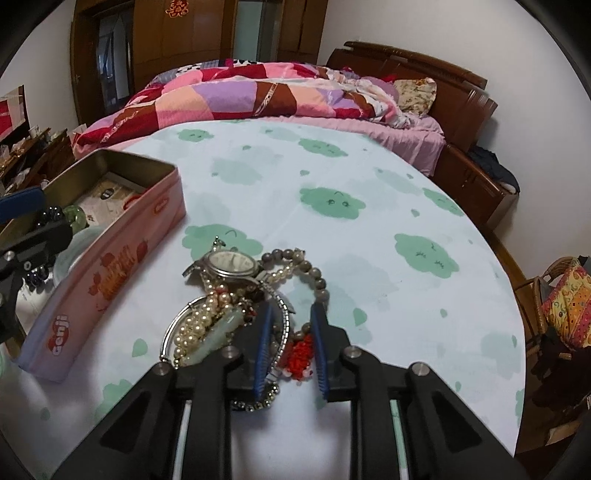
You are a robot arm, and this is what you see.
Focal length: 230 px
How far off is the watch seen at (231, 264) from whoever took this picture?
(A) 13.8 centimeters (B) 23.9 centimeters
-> A
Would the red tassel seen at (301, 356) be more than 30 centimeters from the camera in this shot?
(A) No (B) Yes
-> A
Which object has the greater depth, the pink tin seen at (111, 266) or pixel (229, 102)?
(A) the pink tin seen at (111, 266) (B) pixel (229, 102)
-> B
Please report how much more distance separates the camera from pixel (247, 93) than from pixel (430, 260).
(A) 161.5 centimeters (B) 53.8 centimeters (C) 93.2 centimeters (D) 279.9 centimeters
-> B
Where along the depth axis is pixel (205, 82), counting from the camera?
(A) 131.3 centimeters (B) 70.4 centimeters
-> B
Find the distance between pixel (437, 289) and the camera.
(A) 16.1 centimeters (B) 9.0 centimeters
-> A
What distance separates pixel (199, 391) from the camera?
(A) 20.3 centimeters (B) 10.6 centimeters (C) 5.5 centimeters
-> C
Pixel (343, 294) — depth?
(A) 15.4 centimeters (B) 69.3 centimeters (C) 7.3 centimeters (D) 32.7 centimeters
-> A
